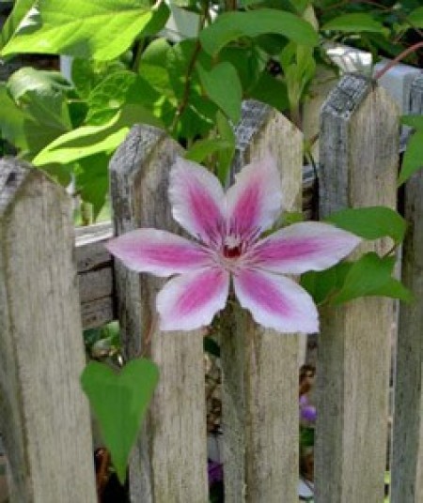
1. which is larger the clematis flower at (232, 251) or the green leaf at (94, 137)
In the comparison of the clematis flower at (232, 251) and the green leaf at (94, 137), the larger is the clematis flower.
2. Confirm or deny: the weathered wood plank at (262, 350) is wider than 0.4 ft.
no
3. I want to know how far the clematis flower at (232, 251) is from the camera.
The clematis flower at (232, 251) lies at roughly 4 ft from the camera.
